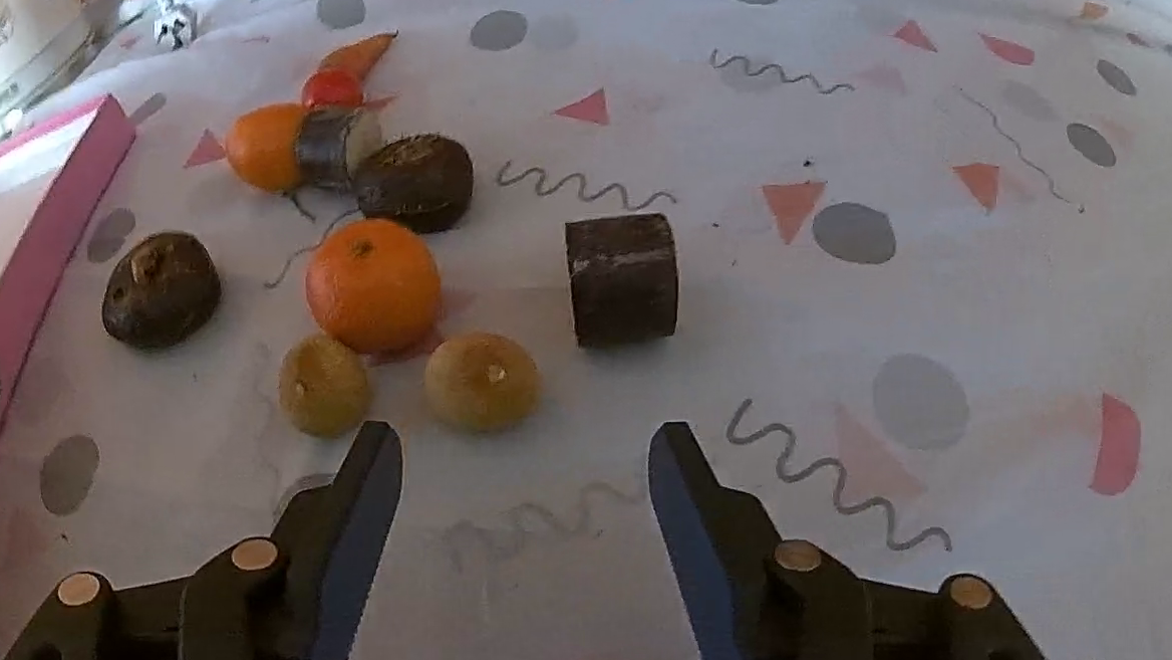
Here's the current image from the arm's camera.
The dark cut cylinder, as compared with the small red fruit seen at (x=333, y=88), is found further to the right in the image.
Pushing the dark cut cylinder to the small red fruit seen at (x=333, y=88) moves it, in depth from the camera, farther
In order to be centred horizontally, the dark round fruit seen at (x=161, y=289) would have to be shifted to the right.
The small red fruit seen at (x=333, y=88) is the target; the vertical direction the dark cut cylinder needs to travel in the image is up.
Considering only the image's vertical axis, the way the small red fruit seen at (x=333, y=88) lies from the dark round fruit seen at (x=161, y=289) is up.
